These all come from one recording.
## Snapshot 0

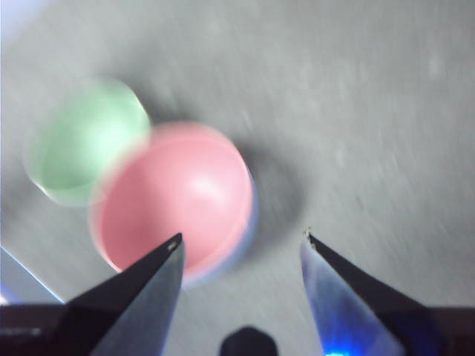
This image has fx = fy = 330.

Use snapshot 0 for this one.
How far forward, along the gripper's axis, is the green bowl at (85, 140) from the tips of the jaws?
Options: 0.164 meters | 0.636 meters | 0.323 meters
0.323 meters
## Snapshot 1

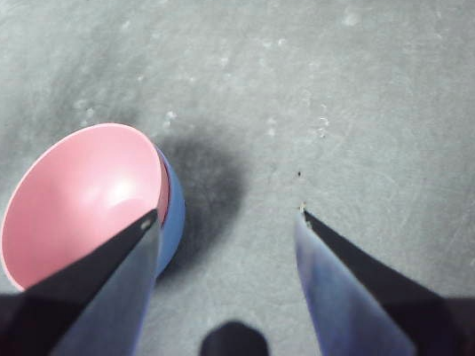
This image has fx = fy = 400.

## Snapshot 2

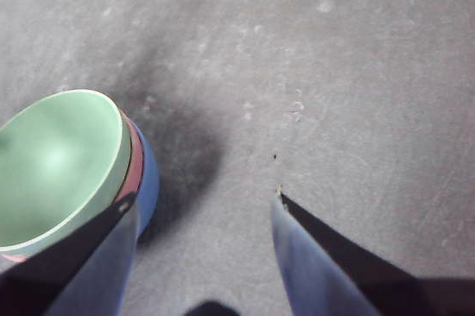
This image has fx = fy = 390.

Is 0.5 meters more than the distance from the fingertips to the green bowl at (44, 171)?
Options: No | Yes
Yes
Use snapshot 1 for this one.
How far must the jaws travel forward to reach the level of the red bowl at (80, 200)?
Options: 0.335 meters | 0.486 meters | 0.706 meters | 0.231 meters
0.231 meters
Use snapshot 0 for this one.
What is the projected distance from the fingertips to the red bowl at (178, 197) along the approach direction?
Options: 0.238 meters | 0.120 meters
0.238 meters
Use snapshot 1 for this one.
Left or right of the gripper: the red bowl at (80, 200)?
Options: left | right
left
